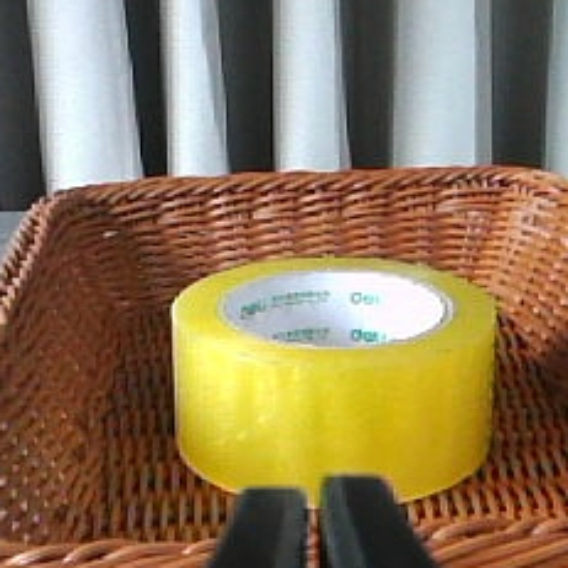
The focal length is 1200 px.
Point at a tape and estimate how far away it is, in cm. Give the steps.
Location: (320, 365)
Edge pixels: (175, 379), (490, 379)
Size in the image = 490 - 175 = 315 px
Physical size ≈ 10.2 cm
Distance from the camera = focal length · physical size / size in the image = 1200 · 10.2 / 315 = 38.9 cm
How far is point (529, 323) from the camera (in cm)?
52.1
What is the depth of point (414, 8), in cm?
76.3
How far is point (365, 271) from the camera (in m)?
0.437
